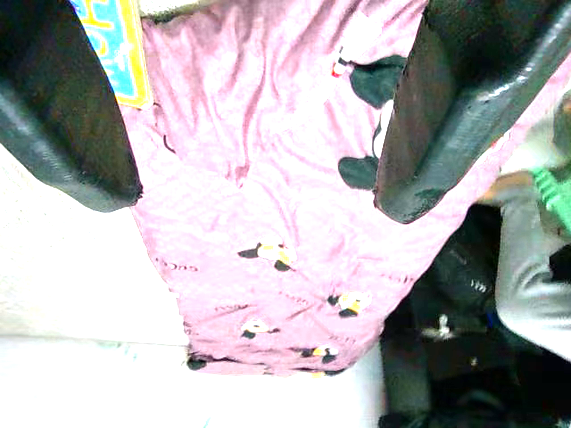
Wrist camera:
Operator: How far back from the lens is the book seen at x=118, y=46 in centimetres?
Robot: 41.7 cm
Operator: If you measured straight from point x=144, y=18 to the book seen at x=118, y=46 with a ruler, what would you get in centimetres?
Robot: 4.5 cm
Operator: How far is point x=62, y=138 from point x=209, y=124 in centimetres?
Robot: 38.6 cm
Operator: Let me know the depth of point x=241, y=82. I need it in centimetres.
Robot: 39.1 cm
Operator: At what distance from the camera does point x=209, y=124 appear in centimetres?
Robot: 43.9 cm
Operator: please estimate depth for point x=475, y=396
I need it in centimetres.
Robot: 107.9 cm
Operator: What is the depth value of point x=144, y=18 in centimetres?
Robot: 40.7 cm
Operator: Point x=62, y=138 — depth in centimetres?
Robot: 6.9 cm
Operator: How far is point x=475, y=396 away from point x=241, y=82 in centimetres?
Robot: 113.9 cm
